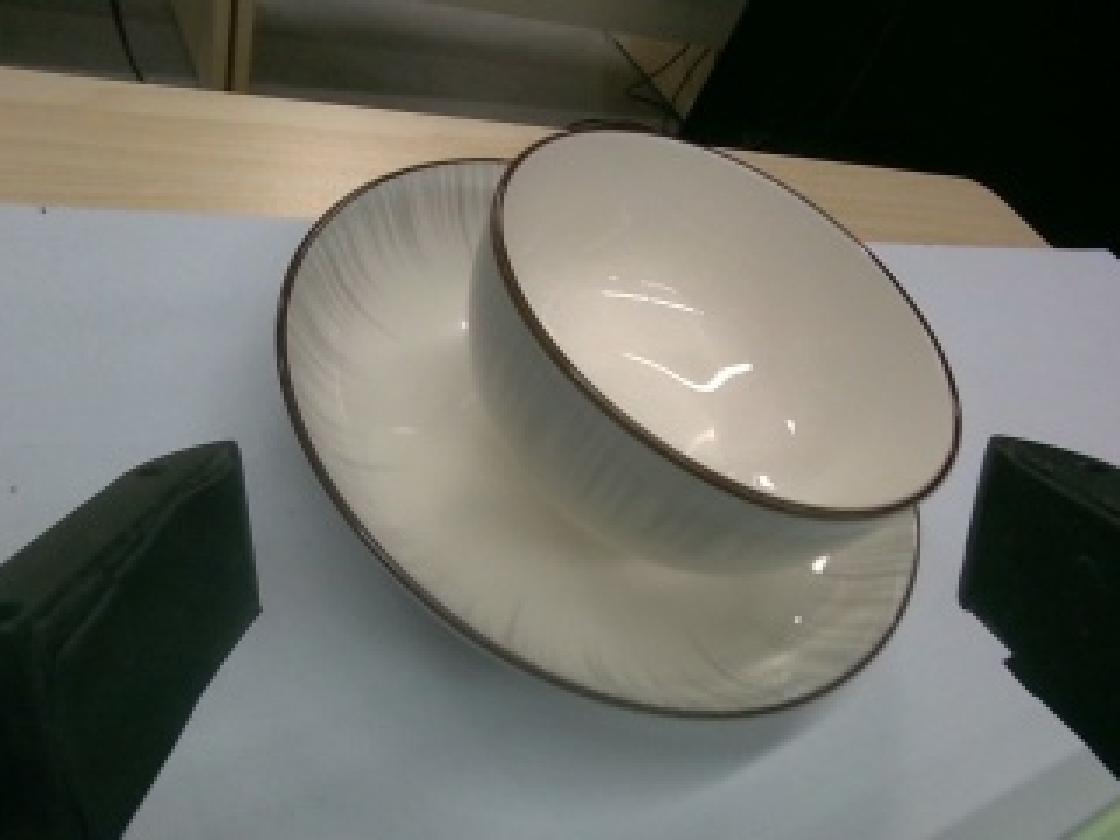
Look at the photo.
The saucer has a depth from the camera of 19 cm.
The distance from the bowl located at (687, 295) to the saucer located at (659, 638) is 9 cm.
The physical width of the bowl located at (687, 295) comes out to 11 cm.
